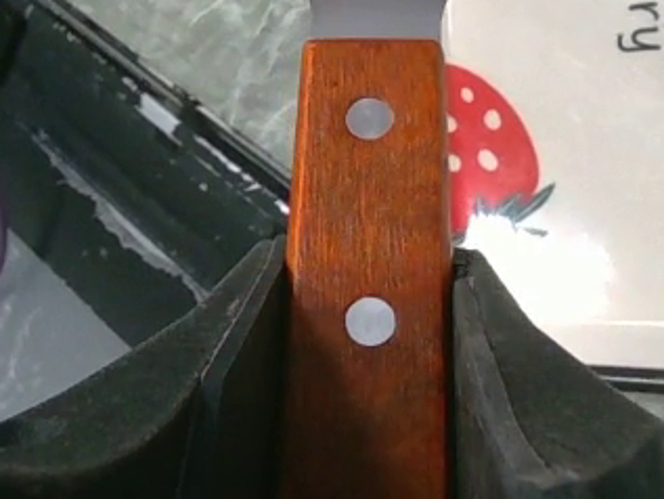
camera-nearest of the surface at (45,231) and the surface at (530,133) = The surface at (530,133)
range to the surface at (533,198) = 35.9 centimeters
the surface at (26,191) depth (from camera) = 53.3 centimeters
the surface at (45,231) → the surface at (26,191) length = 2.8 centimeters
the surface at (530,133) to the surface at (36,349) straight line = 32.1 centimeters
farther from lens, the surface at (36,349) or the surface at (470,284) = The surface at (36,349)
the surface at (285,456) camera depth = 11.7 centimeters
est. distance the surface at (470,284) to the surface at (533,198) = 24.9 centimeters
